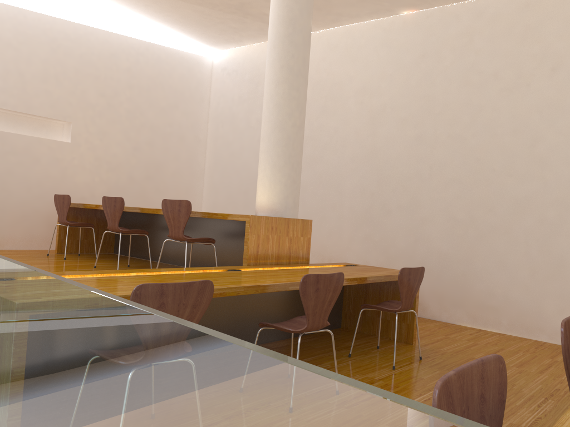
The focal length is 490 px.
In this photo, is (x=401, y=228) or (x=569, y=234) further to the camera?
(x=401, y=228)

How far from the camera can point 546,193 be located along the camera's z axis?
15.4ft

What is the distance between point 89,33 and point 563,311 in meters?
6.37

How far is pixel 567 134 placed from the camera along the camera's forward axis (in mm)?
4610

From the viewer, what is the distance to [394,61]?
5856mm

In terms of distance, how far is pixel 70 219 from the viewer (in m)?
5.86

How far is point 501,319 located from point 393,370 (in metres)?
2.09

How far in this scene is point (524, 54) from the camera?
4.90m

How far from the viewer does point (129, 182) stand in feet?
23.0

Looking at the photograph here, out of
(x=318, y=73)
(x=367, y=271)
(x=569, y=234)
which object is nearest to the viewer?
(x=367, y=271)

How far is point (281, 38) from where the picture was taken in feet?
15.4

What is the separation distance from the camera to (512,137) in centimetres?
493

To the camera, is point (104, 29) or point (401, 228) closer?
point (401, 228)

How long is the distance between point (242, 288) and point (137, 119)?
16.9ft

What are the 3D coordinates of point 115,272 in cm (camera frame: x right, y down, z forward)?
(-95, 33, 276)

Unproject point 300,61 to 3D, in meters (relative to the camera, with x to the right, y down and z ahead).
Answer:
(0.15, -1.45, 4.73)

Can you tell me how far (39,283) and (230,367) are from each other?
2.80 ft

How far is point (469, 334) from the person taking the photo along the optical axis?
472 cm

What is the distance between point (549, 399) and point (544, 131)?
2.75 meters

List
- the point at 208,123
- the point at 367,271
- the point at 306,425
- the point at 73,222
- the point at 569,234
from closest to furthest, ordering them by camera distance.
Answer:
the point at 306,425 → the point at 367,271 → the point at 569,234 → the point at 73,222 → the point at 208,123

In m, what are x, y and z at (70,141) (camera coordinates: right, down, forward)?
(-2.76, -0.93, 6.34)

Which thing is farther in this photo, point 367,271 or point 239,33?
point 239,33

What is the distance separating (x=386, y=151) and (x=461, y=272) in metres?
1.64
